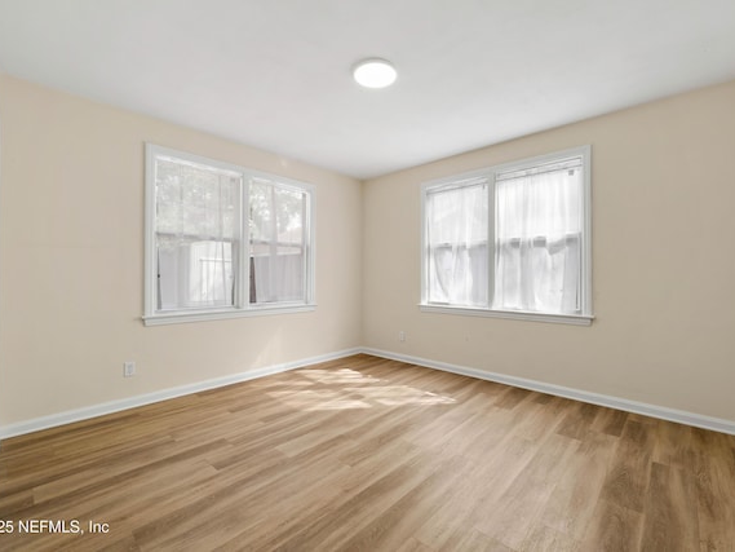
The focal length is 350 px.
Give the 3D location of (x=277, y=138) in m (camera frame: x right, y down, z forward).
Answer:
(-1.00, -1.53, 3.94)

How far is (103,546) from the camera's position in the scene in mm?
1639

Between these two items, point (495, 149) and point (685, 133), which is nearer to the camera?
point (685, 133)

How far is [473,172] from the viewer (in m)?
4.22

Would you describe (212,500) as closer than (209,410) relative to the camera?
Yes

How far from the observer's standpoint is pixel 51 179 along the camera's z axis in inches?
116

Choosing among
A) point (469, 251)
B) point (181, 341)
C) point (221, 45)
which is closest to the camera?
point (221, 45)

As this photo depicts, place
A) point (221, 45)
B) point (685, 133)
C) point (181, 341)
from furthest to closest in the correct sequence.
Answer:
point (181, 341)
point (685, 133)
point (221, 45)

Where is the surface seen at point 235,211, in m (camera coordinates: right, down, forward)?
(-1.51, -0.75, 4.11)

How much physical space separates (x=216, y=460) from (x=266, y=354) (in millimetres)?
2001

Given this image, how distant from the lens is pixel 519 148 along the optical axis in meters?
3.81

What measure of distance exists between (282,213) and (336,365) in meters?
2.13

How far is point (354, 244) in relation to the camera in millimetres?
5452

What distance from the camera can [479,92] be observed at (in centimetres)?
287

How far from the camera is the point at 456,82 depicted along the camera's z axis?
2732 mm

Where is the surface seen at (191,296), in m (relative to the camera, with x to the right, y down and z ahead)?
(-1.86, 0.22, 3.80)

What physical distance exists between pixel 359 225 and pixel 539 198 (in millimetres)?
2684

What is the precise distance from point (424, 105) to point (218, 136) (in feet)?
7.46

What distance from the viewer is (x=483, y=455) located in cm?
239

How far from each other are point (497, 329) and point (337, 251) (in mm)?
2503

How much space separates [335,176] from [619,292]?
3812 millimetres

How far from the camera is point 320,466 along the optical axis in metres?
2.29
